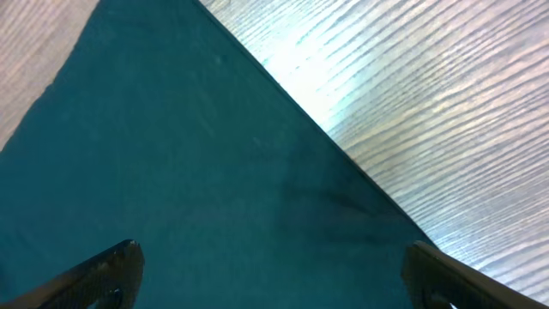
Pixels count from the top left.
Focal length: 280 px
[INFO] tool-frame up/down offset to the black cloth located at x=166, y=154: 65 mm down
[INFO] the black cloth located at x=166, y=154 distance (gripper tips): 264 mm
